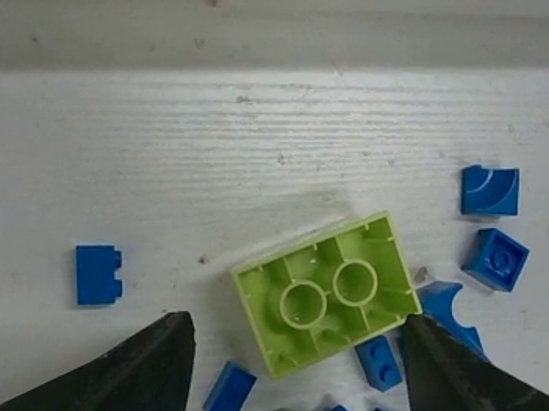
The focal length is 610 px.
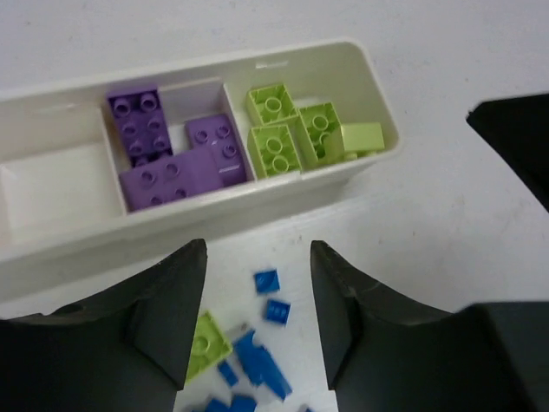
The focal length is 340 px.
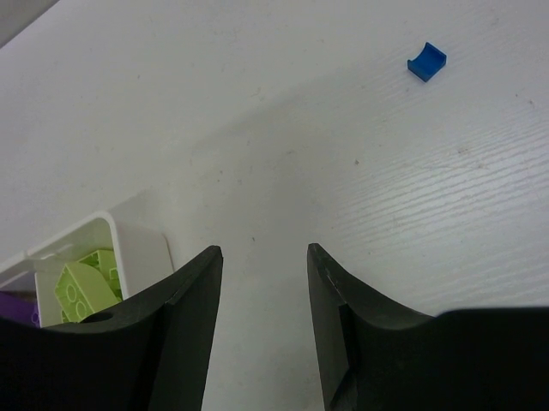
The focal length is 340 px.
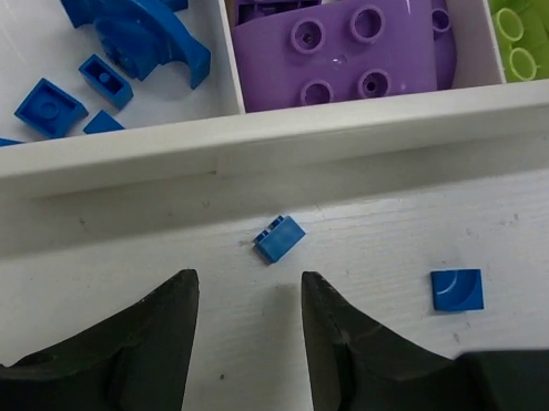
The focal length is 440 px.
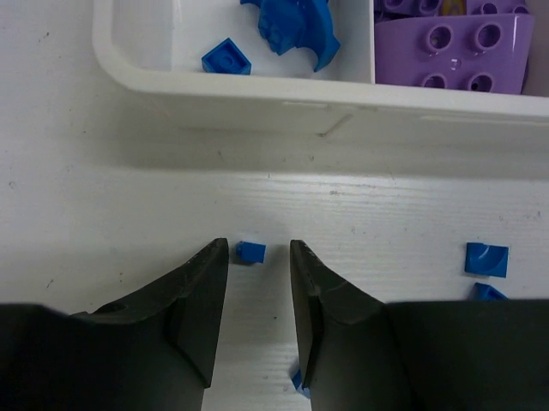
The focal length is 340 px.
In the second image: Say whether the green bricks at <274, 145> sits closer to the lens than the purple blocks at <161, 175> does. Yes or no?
No.
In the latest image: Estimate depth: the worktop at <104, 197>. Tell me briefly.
5.8in.
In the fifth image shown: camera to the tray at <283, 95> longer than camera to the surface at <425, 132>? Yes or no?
No.
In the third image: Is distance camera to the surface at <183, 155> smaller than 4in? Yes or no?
No.
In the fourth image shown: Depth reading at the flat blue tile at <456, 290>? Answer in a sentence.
It's roughly 6.6in from the lens.
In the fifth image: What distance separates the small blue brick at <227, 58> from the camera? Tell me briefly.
About 5.7in.
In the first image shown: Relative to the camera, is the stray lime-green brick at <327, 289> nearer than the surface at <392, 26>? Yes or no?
Yes.
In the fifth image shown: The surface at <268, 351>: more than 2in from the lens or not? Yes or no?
Yes.
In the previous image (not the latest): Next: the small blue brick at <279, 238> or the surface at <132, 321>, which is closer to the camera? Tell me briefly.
Closer: the surface at <132, 321>
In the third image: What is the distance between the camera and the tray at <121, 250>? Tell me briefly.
8.2in.
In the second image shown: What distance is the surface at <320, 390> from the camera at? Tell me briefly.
Somewhere near 9.5in.
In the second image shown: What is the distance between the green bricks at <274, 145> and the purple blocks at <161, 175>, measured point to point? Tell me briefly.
Close to 3.6in.
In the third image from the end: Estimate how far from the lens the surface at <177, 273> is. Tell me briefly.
Depth: 4.3in.
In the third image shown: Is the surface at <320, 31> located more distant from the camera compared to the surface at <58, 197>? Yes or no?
No.
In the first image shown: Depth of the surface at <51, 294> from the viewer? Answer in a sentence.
I'd say 6.6in.
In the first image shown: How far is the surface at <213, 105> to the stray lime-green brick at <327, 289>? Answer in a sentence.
It comes to 2.5in.
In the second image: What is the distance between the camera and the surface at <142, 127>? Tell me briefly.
Depth: 8.8in.
